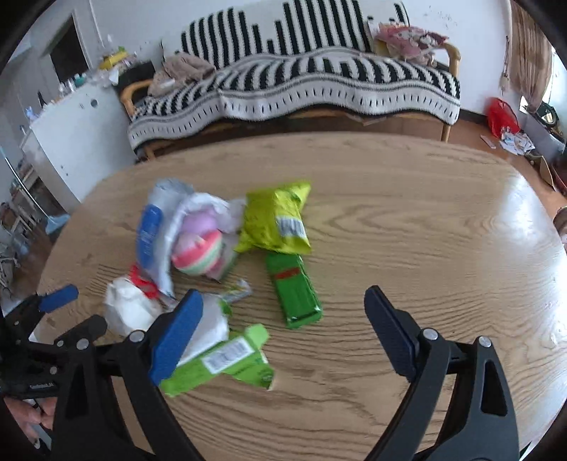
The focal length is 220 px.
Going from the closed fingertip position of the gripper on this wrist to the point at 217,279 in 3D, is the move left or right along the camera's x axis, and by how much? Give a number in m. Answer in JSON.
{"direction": "left", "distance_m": 0.068}

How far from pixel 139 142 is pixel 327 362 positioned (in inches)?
48.43

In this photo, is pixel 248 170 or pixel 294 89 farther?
pixel 294 89

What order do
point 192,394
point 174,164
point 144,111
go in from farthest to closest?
point 144,111 > point 174,164 > point 192,394

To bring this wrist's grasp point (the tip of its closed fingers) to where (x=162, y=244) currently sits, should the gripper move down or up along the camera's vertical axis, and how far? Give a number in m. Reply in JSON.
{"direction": "up", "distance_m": 0.025}

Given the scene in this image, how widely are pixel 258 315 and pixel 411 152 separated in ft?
1.076

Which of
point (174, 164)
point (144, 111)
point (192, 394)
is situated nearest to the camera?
point (192, 394)

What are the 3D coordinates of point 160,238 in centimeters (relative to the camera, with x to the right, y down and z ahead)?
(-12.4, 0.6, 19.3)

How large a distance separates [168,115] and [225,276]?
3.084ft

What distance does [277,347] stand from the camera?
16.9 centimetres

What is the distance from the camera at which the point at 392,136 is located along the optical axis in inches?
12.93

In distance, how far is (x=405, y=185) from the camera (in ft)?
0.837

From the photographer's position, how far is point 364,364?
147 mm

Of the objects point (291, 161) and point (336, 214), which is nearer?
point (336, 214)

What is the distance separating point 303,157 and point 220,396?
0.327 m

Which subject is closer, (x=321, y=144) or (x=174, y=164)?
(x=321, y=144)

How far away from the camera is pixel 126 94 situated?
29.40 inches

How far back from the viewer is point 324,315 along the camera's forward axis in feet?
0.591

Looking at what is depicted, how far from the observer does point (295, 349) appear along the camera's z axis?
166mm

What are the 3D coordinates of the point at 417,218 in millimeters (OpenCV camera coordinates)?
(156, -16, 222)

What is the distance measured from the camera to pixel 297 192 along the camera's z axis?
0.222 meters

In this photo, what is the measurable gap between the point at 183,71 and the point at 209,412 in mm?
1460

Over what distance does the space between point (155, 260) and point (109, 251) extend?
0.186m

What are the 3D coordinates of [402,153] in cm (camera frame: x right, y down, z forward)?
(19.0, -12.7, 29.7)

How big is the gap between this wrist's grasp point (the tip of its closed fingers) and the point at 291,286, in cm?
4.9

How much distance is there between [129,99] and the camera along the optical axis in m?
0.777

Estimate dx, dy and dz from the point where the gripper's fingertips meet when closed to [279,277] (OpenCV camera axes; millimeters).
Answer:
(-5, 2, 54)
